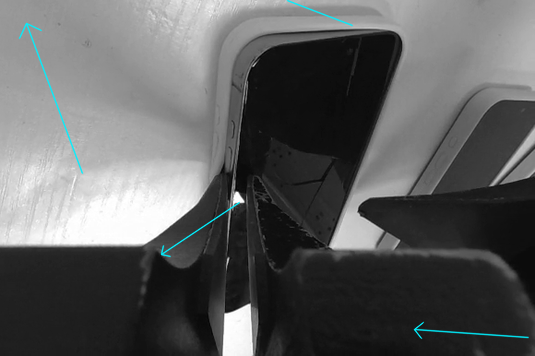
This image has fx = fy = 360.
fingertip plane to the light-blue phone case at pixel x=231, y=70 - 2.7 centimeters
